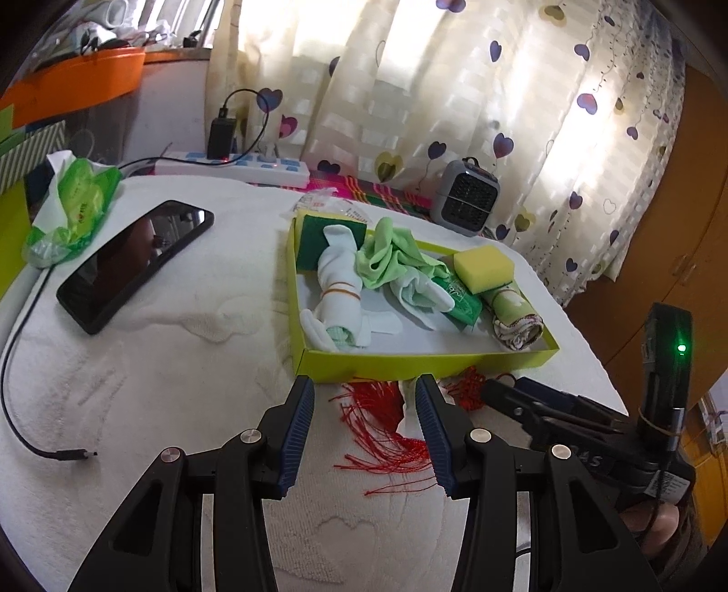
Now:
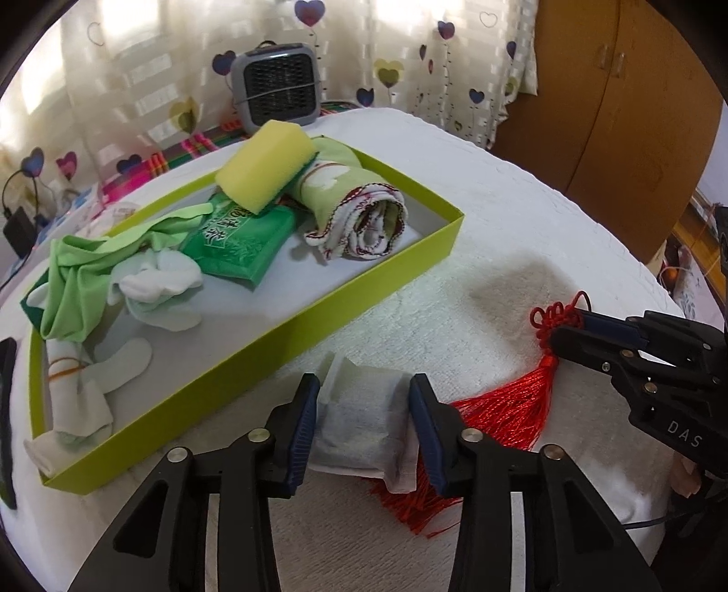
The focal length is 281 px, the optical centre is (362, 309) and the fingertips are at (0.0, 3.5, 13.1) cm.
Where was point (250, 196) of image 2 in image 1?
[477, 284]
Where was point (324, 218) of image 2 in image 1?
[510, 319]
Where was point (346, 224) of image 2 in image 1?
[520, 328]
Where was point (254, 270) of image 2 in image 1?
[473, 323]
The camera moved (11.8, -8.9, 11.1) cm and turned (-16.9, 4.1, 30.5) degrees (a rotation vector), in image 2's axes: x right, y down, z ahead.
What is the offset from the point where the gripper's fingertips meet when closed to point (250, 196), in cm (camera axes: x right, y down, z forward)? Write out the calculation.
Same point in image 1: (477, 284)
Lens distortion: too large to triangulate
Depth by eye ≈ 14.8 cm
Right of the camera ≈ -6.7 cm
Down from the camera ≈ -6.7 cm
From the fingertips = (right, down, depth) - fingertips = (-6.7, -6.7, 14.8) - (0.0, 3.5, 13.1) = (-6.7, -10.2, 1.7) cm
If I closed now, would that point be between the fingertips? no
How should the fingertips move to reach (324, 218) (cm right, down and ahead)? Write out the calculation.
Same point in image 1: (510, 319)
Lens distortion: too large to triangulate
Depth by eye ≈ 13.6 cm
Right of the camera ≈ -2.0 cm
Down from the camera ≈ -4.6 cm
From the fingertips = (right, down, depth) - fingertips = (-2.0, -4.6, 13.6) - (0.0, 3.5, 13.1) = (-2.0, -8.1, 0.5) cm
If I closed now, would that point be between the fingertips? no
